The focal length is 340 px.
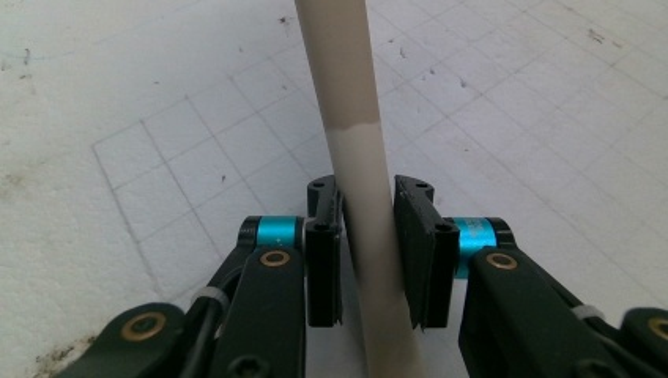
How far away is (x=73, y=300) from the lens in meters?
0.10

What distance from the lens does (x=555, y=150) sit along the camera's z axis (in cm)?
12.7

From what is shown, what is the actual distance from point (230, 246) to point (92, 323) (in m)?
0.04

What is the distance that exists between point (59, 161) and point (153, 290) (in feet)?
0.22

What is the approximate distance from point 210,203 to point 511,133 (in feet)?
0.38

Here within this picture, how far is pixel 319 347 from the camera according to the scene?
0.10 meters

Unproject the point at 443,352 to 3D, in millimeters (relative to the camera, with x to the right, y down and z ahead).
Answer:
(27, 41, 86)

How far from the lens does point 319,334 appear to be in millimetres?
97

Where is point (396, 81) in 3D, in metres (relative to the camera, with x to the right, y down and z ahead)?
(0.026, -0.046, 0.145)

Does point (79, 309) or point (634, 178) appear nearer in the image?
point (79, 309)

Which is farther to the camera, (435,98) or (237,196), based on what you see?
(435,98)

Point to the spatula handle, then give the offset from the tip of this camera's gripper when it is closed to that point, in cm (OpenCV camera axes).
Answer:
(339,71), offset (-0.8, -3.5, -3.4)

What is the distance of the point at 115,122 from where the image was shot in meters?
0.13

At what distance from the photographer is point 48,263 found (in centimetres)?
10.7

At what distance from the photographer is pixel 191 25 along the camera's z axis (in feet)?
0.53

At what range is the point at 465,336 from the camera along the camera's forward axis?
7.2cm

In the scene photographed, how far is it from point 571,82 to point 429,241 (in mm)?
124

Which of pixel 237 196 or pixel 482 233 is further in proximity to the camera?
pixel 237 196
